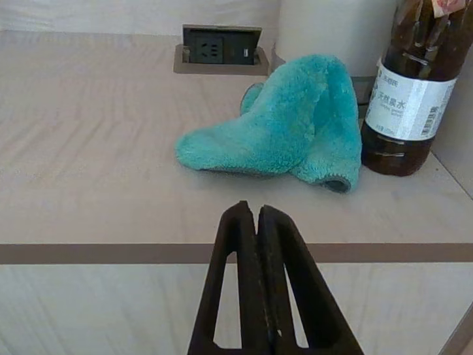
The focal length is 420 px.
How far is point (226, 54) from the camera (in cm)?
60.7
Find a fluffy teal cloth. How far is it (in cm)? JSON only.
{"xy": [292, 136], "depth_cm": 35.2}
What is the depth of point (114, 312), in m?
0.346
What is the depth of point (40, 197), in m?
0.347
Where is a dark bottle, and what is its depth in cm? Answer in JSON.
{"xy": [437, 23], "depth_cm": 30.1}
